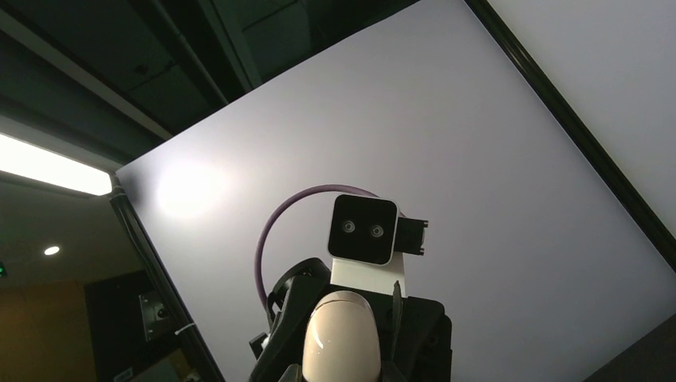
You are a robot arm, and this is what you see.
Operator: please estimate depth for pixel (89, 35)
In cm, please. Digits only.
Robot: 187.1
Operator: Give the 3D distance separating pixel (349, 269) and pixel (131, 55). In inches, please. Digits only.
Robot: 95.8
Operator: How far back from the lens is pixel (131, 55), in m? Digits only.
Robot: 2.107
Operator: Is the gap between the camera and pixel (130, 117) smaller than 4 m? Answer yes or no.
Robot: yes
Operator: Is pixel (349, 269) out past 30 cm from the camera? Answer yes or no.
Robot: no
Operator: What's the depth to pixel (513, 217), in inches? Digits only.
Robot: 31.2
